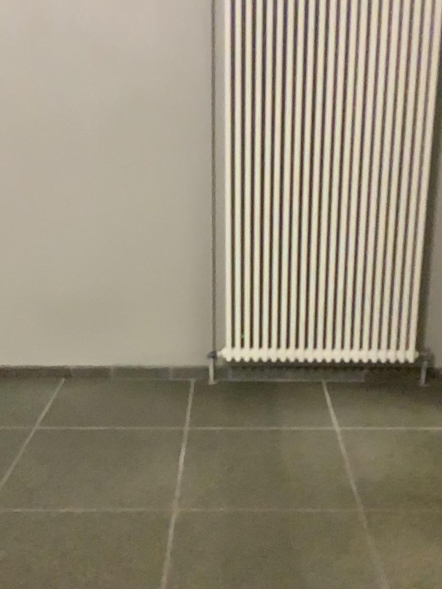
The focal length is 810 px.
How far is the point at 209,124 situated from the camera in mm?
3917

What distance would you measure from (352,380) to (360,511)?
1300mm

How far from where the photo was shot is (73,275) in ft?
13.5

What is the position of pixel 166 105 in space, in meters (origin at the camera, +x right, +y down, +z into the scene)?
(-0.26, -0.89, 3.90)

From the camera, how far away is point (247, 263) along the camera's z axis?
3948mm

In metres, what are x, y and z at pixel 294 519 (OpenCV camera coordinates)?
(0.26, 0.79, 2.82)

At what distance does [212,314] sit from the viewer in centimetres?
413

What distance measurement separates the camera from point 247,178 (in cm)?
386

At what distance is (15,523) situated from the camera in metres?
2.80

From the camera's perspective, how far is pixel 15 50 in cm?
385

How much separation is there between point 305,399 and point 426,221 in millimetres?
1023

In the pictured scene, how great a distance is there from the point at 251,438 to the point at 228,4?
191cm

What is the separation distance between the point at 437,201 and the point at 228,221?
987 mm

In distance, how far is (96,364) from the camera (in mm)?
4254

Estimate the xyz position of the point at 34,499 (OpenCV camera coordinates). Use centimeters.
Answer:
(-69, 76, 297)

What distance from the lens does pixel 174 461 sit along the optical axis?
3.28 m
